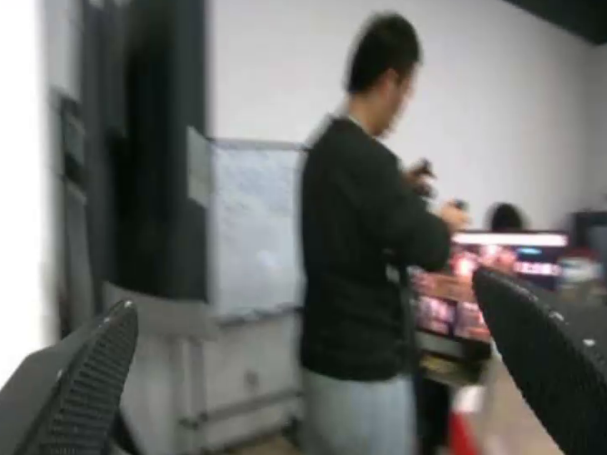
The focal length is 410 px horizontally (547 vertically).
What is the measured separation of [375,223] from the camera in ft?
3.53

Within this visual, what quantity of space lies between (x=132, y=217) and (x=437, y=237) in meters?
0.77

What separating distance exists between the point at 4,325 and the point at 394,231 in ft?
2.81

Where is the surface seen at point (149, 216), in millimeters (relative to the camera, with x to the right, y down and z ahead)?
(-244, -12, 624)

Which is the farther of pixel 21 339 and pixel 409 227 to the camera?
pixel 409 227

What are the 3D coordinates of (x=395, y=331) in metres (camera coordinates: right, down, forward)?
(0.257, 0.224, 1.164)

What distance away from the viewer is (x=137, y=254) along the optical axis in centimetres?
62.5

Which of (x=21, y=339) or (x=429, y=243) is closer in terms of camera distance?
(x=21, y=339)

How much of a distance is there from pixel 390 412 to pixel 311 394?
0.23 metres

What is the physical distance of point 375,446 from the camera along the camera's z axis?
1.14 meters

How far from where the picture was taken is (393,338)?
1159mm

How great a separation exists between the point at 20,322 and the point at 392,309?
91.5 centimetres

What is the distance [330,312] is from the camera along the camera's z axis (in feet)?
3.75

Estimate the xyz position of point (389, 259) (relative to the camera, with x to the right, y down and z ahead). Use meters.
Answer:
(0.230, 0.069, 1.125)

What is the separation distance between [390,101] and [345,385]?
0.61 meters

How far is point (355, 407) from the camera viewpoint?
3.696 feet

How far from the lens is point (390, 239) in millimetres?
1075

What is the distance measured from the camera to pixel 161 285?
23.65 inches

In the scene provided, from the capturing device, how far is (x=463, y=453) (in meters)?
0.49

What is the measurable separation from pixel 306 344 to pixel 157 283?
675mm
